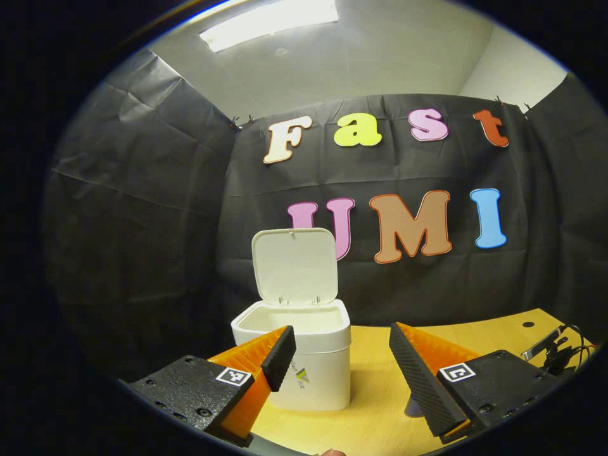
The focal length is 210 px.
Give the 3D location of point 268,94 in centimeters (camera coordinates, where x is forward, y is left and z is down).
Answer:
(162.9, 45.3, -156.2)

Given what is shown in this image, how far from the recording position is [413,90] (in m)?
1.192

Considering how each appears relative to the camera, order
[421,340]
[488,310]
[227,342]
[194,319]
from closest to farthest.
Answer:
[421,340]
[488,310]
[194,319]
[227,342]

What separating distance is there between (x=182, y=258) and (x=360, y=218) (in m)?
0.810

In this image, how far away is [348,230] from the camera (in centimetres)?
80.6

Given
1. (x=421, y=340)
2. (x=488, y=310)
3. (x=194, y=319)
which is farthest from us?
(x=194, y=319)

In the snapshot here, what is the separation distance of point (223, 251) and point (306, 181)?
595 millimetres

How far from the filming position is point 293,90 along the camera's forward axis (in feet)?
5.192

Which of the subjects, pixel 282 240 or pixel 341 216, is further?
pixel 341 216

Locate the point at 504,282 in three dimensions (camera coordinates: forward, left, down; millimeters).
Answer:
(483, -812, 266)

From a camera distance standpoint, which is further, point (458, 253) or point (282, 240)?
point (458, 253)

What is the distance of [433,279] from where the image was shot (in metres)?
0.648

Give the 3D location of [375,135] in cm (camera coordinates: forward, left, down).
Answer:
(77.3, -30.2, -47.6)

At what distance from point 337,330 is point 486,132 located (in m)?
1.053

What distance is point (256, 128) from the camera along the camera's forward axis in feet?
3.499

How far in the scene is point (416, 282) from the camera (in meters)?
0.680

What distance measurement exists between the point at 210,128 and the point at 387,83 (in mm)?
1570

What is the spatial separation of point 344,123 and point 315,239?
748mm

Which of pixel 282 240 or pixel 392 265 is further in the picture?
pixel 392 265

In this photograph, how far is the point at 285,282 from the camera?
451mm

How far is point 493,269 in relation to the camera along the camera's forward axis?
52.1 cm

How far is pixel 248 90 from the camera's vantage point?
5.110 ft

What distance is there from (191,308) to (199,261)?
260 millimetres
